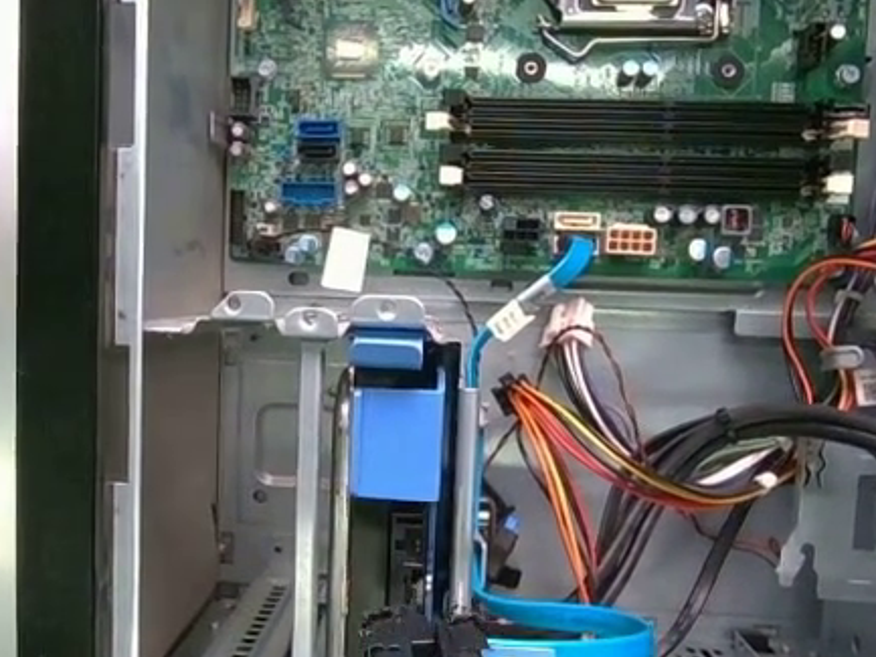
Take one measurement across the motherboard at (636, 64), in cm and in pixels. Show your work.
Actual span ≈ 25.0 cm
Edge pixels: (234, 52), (865, 72)
Span in the image = √((865 − 234)² + (72 − 52)²) = 631 px
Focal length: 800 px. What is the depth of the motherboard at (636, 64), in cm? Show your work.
Distance from the camera = focal length × actual span / span in the image = 800 × 25.0 / 631 = 31.7 cm
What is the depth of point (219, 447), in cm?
35.6
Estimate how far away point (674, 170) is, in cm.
31.2
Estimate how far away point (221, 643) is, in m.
0.281
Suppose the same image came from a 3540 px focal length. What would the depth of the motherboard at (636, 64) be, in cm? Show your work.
Distance from the camera = focal length × actual span / span in the image = 3540 × 25.0 / 631 = 140.3 cm
